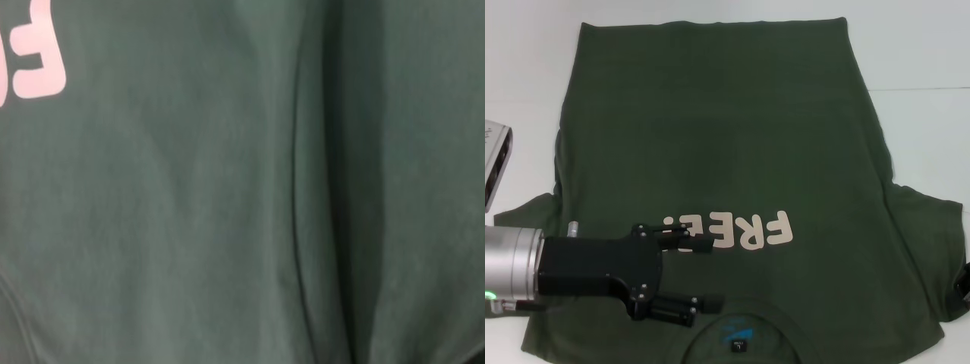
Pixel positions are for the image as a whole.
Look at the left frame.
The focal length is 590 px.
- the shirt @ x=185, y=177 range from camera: 23.8 centimetres
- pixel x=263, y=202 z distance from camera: 21.5 centimetres
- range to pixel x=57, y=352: 27.4 centimetres
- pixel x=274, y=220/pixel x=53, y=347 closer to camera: pixel x=274, y=220
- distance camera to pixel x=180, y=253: 23.9 centimetres
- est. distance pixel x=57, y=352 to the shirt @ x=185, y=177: 10.6 centimetres
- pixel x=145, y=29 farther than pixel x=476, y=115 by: 6.0 centimetres
